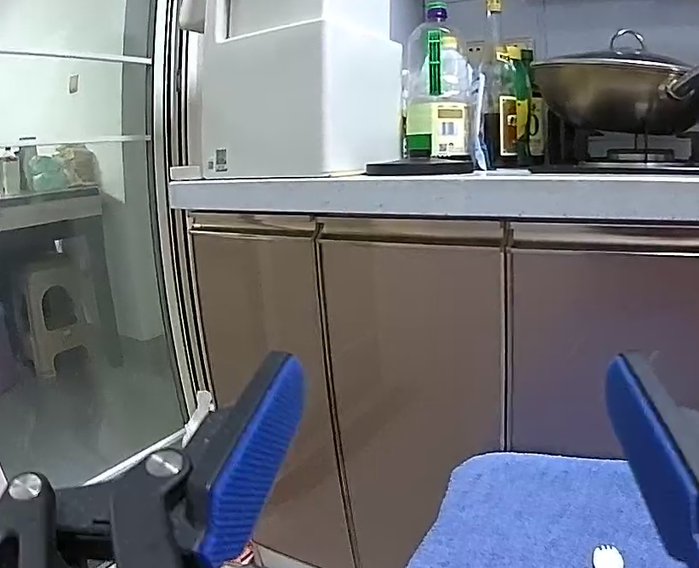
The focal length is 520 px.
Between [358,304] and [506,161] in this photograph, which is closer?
[358,304]

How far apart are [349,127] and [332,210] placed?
0.395 feet

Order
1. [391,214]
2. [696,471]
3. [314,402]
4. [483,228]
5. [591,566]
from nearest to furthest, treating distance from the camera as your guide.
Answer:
[696,471], [591,566], [483,228], [391,214], [314,402]

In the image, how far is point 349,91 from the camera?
68.5cm

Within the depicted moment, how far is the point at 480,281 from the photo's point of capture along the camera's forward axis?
1.946ft

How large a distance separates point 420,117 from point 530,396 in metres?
0.46

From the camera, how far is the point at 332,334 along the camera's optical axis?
72.8 cm

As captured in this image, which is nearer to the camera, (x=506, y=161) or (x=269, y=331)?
(x=269, y=331)

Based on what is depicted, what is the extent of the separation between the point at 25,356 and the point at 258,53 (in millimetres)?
686

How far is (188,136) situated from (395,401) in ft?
2.12

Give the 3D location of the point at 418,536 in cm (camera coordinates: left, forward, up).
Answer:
(-9.1, 75.1, -40.0)

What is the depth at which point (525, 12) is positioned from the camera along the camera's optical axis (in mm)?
977

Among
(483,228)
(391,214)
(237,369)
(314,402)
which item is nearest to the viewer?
(483,228)

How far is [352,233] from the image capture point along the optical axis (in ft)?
2.20

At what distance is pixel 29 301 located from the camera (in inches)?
33.10

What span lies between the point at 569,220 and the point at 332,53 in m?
0.37

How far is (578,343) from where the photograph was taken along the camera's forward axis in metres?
0.55

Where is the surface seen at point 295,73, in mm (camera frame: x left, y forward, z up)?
(81, 664, 279)

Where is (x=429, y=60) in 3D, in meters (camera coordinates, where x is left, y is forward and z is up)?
(-0.115, 0.746, 0.343)

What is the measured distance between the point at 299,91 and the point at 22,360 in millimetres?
706

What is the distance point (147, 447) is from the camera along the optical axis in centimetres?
108.4

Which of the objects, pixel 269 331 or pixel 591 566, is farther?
pixel 269 331

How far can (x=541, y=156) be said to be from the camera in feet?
3.18
